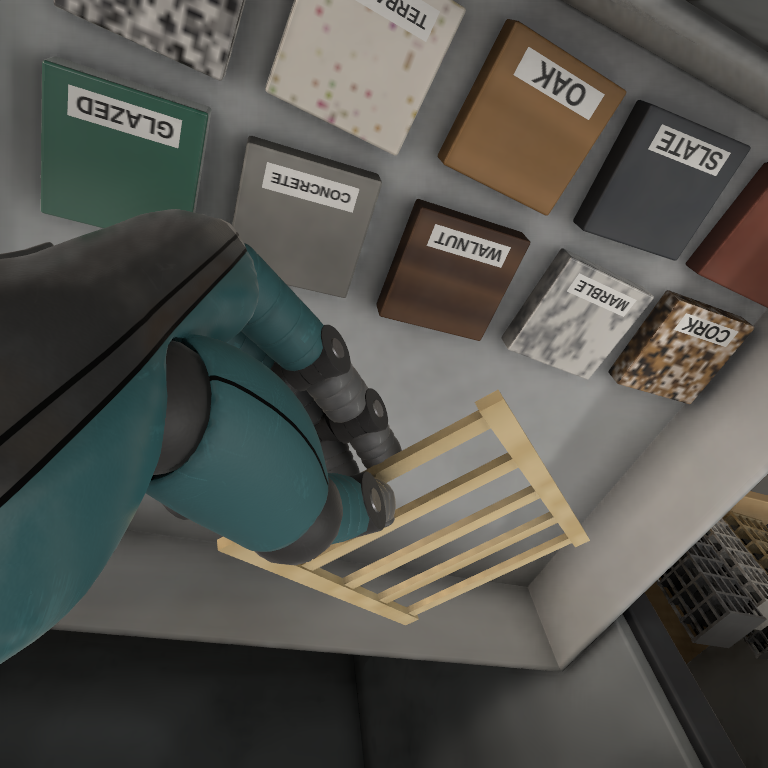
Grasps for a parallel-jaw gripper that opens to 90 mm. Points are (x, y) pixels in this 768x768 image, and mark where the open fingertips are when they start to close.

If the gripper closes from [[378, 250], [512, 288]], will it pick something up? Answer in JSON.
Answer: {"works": true}

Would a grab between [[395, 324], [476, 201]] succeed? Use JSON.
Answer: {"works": true}

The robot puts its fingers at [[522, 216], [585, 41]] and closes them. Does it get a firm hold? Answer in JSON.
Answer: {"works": false, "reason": "blocked"}

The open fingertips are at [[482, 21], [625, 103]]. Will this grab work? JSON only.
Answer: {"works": false, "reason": "blocked"}

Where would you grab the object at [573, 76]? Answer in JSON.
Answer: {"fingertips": [[453, 82], [589, 159]]}

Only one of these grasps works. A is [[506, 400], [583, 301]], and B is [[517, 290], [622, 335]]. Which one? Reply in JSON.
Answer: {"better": "B", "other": "finger_hits_object"}

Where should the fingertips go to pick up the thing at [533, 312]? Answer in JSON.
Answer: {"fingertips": [[546, 369], [613, 254]]}

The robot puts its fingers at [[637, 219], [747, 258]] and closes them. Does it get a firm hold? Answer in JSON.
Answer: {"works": false, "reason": "finger_hits_object"}

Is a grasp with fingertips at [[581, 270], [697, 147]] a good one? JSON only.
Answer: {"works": false, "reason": "finger_hits_object"}

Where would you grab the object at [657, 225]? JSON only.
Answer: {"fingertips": [[631, 256], [729, 118]]}

